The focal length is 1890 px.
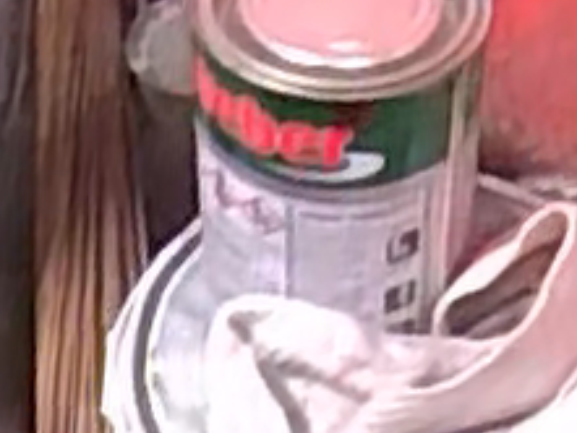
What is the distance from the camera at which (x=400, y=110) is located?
1.420 ft

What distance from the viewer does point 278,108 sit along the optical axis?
0.43 meters

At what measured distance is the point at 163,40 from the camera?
2.555 ft

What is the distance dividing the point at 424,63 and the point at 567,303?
0.07 metres

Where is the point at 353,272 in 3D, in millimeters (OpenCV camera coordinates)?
(16, 14, 469)

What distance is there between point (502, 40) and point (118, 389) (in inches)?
9.74

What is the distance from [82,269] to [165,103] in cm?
8.6

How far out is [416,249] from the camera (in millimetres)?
469

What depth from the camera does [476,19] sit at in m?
0.44

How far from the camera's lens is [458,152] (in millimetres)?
451

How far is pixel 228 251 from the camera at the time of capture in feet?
1.58

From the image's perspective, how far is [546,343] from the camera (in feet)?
1.44

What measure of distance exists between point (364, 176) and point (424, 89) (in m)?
0.03

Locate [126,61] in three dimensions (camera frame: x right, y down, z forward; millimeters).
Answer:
(-65, -62, 769)

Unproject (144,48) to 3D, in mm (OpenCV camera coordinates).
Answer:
(-59, -69, 784)

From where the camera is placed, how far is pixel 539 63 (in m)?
0.71
